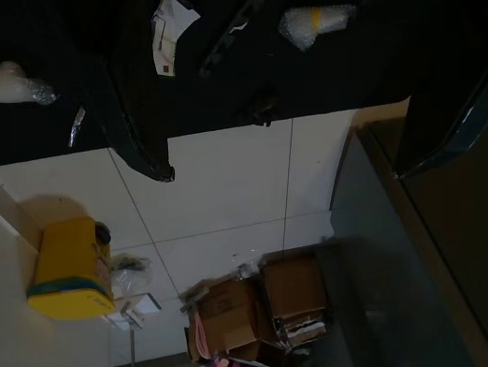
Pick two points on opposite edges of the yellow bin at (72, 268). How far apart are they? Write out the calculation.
Actual size ≈ 21.8 cm
Edge pixels: (37, 271), (109, 266)
Size in the image = √((109 - 37)² + (271 - 266)²) = 72 px
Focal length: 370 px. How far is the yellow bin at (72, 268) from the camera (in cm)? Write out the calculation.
Distance = focal length · actual size / size in the image = 370 · 21.8 / 72 = 112.0 cm
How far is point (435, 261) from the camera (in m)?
0.853
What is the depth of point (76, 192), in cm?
113.6
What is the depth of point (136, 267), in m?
1.507
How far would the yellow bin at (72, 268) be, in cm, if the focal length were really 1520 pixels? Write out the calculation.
Distance = focal length · actual size / size in the image = 1520 · 21.8 / 72 = 460.2 cm
